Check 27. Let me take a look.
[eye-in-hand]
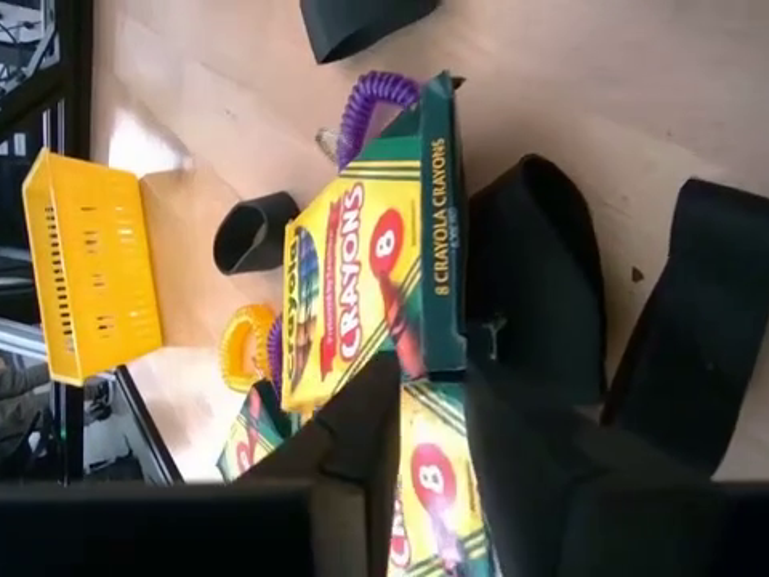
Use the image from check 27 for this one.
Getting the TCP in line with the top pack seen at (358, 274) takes 1.9 cm to the left and 0.6 cm up.
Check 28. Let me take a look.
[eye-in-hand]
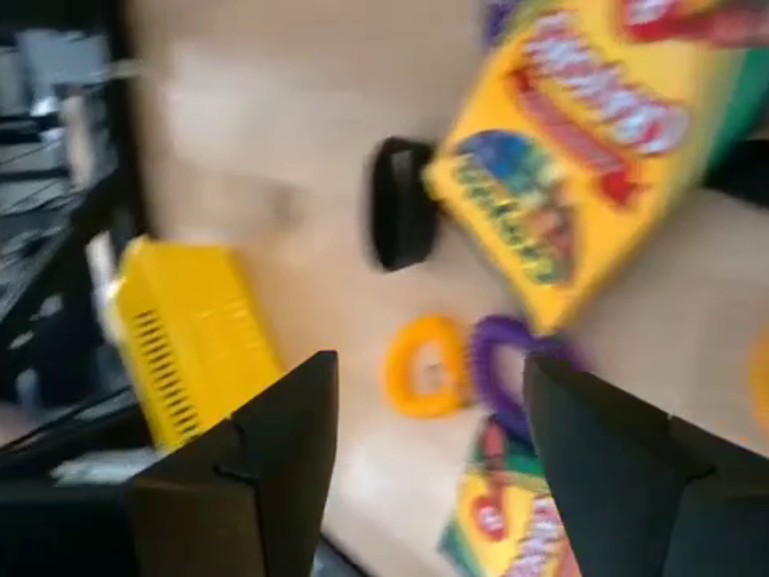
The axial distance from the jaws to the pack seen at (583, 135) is 4.8 cm.
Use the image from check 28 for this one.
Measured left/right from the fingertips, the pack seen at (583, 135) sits 4.1 cm to the right.
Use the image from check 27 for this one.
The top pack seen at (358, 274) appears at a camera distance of 14.8 cm.
